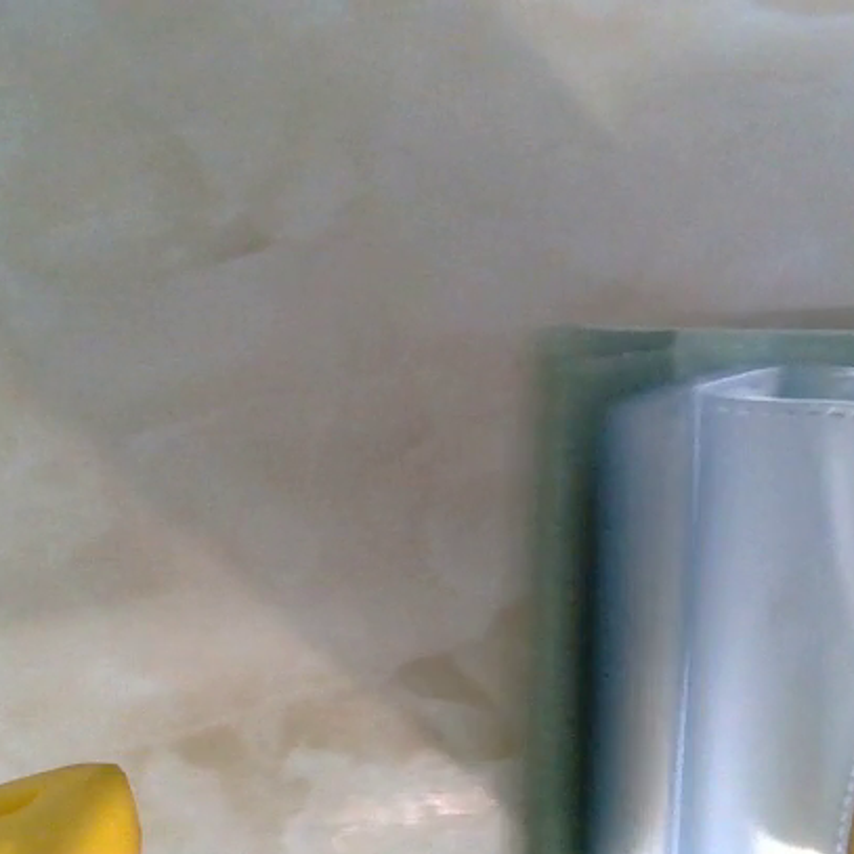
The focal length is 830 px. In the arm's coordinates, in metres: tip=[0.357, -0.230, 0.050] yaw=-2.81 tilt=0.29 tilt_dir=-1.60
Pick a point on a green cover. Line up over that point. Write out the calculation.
Green cover: at (590, 368)
Spot straight below the gripper: (467, 688)
Offset right in the image ≈ 0.018 m
Offset up in the image ≈ 0.049 m
Image right, in the arm's axes = (cos(yaw), sin(yaw)) = (cos(-2.81), sin(-2.81)) = (-0.946, -0.326)
Image up, in the arm's axes = (-sin(yaw), cos(yaw)) = (0.326, -0.946)
Move = offset right * image right + offset up * image up = 0.018 * (-0.946, -0.326) + 0.049 * (0.326, -0.946) = (-0.001, -0.052) m
Target = tip + move = (0.357, -0.230) + (-0.001, -0.052) = (0.356, -0.282) m
Distance to move = sqrt((-0.001)^2 + (-0.052)^2) = 0.052 m
Lined up to begin with (within 0.02 m)? 0.052 >= 0.02, so no
